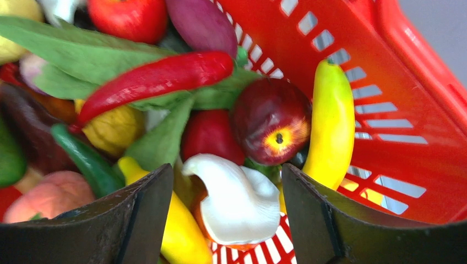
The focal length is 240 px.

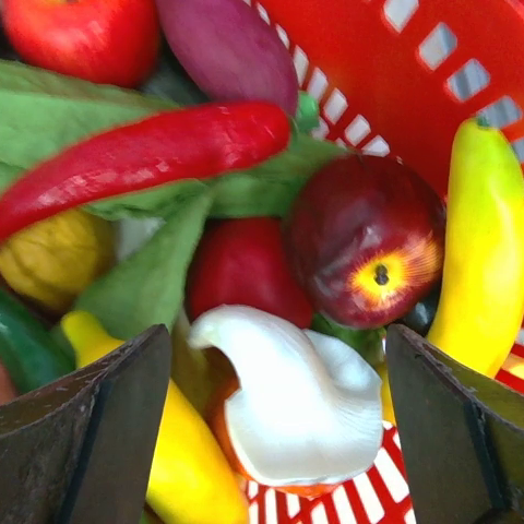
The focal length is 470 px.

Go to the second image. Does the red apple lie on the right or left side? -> left
